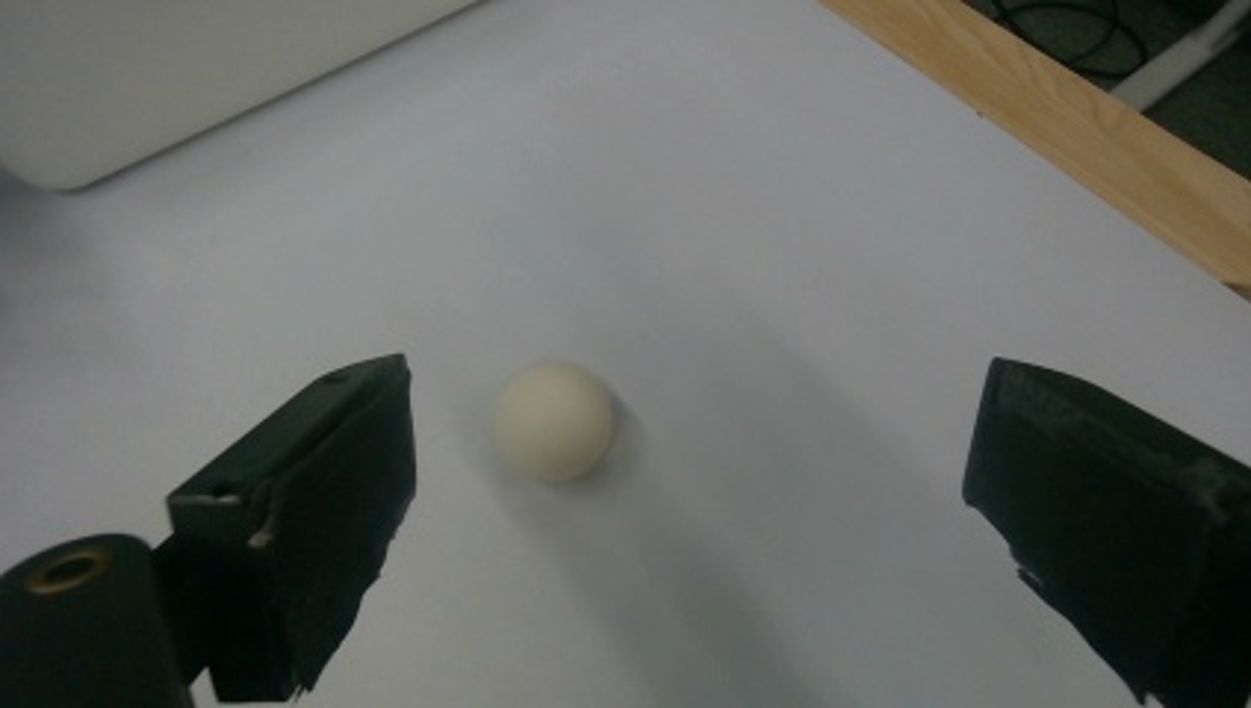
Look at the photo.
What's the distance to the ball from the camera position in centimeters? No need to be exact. 20 cm
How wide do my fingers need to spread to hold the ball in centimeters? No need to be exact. 4 cm
